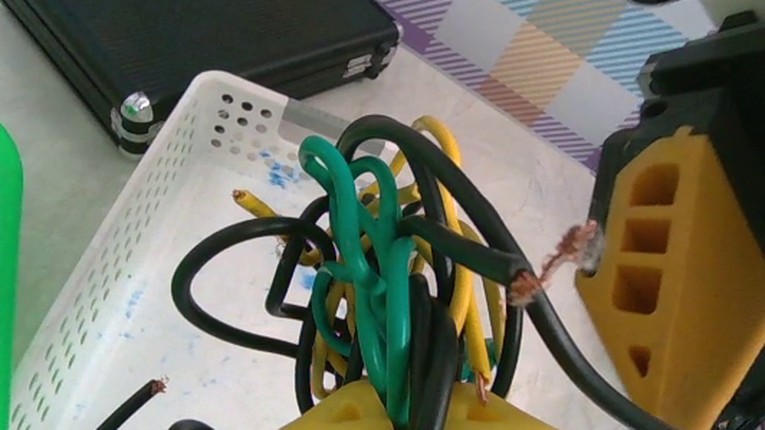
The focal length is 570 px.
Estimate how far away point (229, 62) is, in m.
0.446
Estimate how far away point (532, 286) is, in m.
0.069
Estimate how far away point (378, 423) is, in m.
0.078
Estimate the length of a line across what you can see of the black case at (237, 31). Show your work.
True size ~ 31.0 cm
Edges: (40, 43), (394, 22)
Size in the image = sqrt((394 - 40)**2 + (43 - 22)**2) = 355 px
